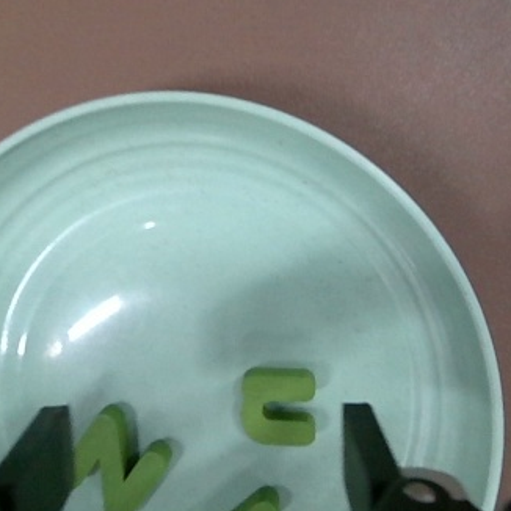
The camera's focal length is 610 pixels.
Input: Along the approach direction, how far must the gripper still advance to reach the green plate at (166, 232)? Tell me briefly.
Output: 46 millimeters ahead.
Input: The green plate — how much sideways and how much up or down to line up? Reply in plain English.
Output: 16 millimeters left and 45 millimeters up to line up with the green plate.
